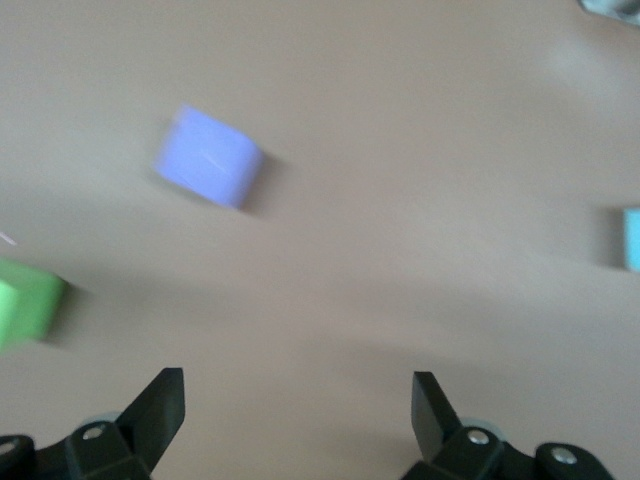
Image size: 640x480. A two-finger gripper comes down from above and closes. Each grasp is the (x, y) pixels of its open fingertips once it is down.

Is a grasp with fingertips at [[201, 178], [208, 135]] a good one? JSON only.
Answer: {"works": false, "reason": "too_narrow"}

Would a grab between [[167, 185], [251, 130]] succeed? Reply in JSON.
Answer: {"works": true}

